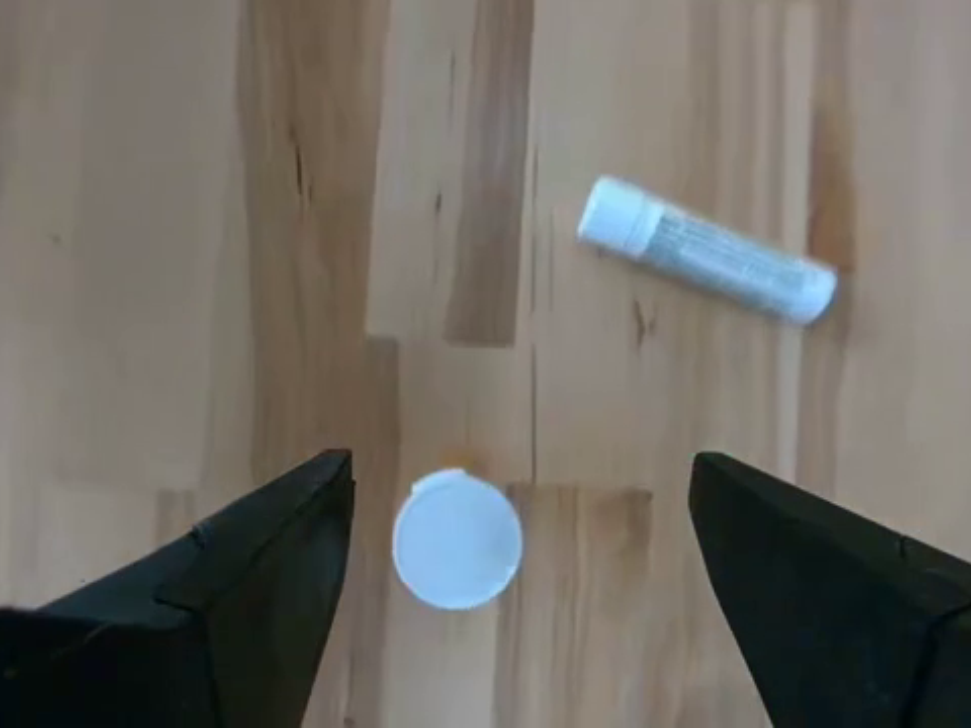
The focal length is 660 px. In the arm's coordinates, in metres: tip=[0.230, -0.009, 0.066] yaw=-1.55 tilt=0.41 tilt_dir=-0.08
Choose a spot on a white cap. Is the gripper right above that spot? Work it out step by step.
White cap: at (480, 524)
Where the gripper would land: (501, 451)
Gap right in the image ≈ -0.008 m
Gap up in the image ≈ -0.011 m
Image right, in the arm's axes = (cos(yaw), sin(yaw)) = (cos(-1.55), sin(-1.55)) = (0.021, -1.000)
Image up, in the arm's axes = (-sin(yaw), cos(yaw)) = (1.000, 0.021)
Move = gap right · image right + gap up · image up = -0.008 · (0.021, -1.000) + (-0.011) · (1.000, 0.021) = (-0.011, 0.008) m
Target = tip + move = (0.230, -0.009) + (-0.011, 0.008) = (0.219, -0.001) m
Length of the move = √((-0.011)² + 0.008²) = 0.014 m
Lined up (within 0.02 m)? 0.014 < 0.02, so yes
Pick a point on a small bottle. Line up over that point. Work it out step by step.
Small bottle: at (638, 225)
Where the gripper would land: (501, 451)
Gap right in the image ≈ 0.037 m
Gap up in the image ≈ 0.062 m
Image right, in the arm's axes = (cos(yaw), sin(yaw)) = (cos(-1.55), sin(-1.55)) = (0.021, -1.000)
Image up, in the arm's axes = (-sin(yaw), cos(yaw)) = (1.000, 0.021)
Move = gap right · image right + gap up · image up = 0.037 · (0.021, -1.000) + 0.062 · (1.000, 0.021) = (0.063, -0.036) m
Target = tip + move = (0.230, -0.009) + (0.063, -0.036) = (0.293, -0.045) m
Length of the move = √(0.063² + (-0.036)²) = 0.073 m
Lined up to begin with (within 0.02 m)? 0.073 ≥ 0.02, so no
